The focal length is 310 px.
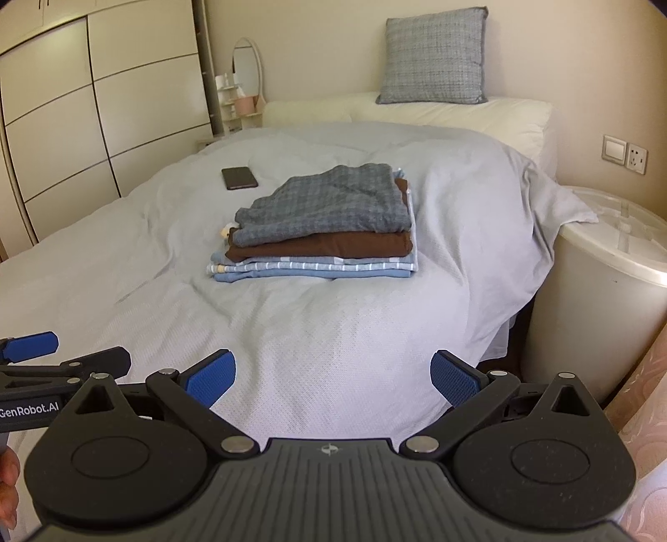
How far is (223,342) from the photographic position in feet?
1.06

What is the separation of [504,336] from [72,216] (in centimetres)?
244.7

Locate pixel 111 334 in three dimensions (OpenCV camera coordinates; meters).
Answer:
(-0.312, 0.082, 0.358)

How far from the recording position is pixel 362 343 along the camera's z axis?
1.062ft

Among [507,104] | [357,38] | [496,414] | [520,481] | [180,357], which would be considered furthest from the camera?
[357,38]

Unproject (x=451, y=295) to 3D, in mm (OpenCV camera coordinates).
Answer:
(165, 25, 396)

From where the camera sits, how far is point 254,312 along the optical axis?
0.36 m

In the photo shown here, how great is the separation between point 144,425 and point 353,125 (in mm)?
1066

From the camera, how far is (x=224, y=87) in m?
1.72

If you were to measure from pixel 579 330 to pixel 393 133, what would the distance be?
2.388 feet

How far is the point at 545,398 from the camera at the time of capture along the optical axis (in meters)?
0.06

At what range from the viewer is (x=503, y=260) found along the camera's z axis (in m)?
0.46

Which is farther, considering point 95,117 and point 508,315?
point 95,117

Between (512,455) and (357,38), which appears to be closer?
(512,455)

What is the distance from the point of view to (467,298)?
411 mm

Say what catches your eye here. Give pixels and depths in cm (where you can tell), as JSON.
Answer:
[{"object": "white round bin", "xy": [605, 292]}, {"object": "dark phone", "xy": [239, 178], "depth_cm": 70.8}, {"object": "grey bed", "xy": [334, 334], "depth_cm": 32.2}]

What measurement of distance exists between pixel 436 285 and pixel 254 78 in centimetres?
179.4

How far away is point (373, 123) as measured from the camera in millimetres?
935
